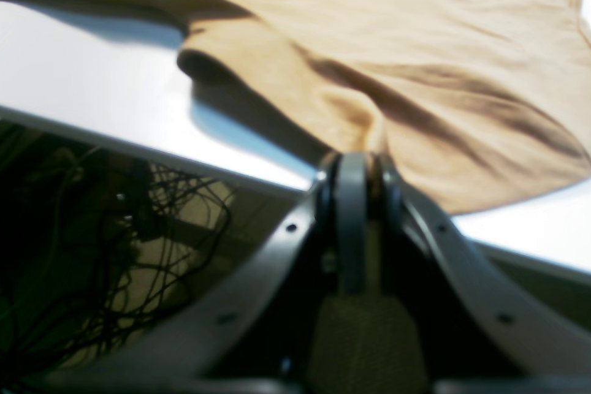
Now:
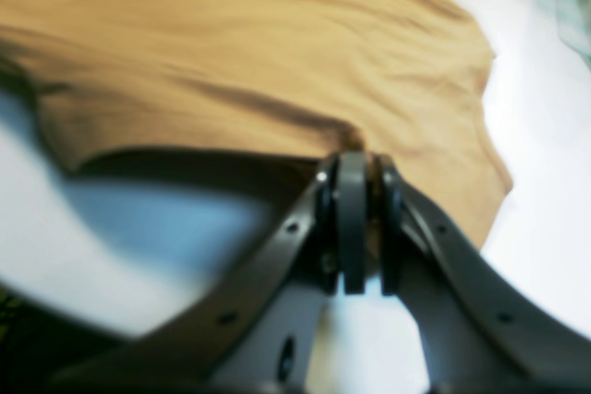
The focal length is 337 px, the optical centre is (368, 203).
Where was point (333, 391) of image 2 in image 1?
[522, 257]
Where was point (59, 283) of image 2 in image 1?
[274, 185]
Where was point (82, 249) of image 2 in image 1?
[282, 161]
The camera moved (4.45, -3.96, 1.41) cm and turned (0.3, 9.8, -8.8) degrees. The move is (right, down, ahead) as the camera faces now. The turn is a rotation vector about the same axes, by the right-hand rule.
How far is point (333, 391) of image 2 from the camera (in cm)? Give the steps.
Match in image 1: (522, 257)
Lens distortion: small
Corrected for the turn = (522, 257) rotated by (-0.3, -9.8, 8.8) degrees = (448, 273)
Disparity in y = 273 − 391 = -118 px
Pixels from centre = 273 − 203 = 70 px
Depth = (focal length × move down − pixels from centre × move ahead) / disparity = (337 × (-3.96) − 70 × 1.41) / (-118) = (-1334.52 − 98.7) / (-118) = -1433.22 / (-118) = 12.1 cm
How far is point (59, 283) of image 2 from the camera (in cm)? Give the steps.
Match in image 1: (274, 185)
Lens distortion: small
Corrected for the turn = (274, 185) rotated by (-0.3, -9.8, 8.8) degrees = (212, 166)
Disparity in x = 212 − 59 = 153 px
Pixels from centre = 212 − 368 = -156 px
Depth = (focal length × move right − pixels from centre × move ahead) / disparity = (337 × 4.45 − (-156) × 1.41) / 153 = (1499.65 − (-219.96)) / 153 = 1719.61 / 153 = 11.2 cm
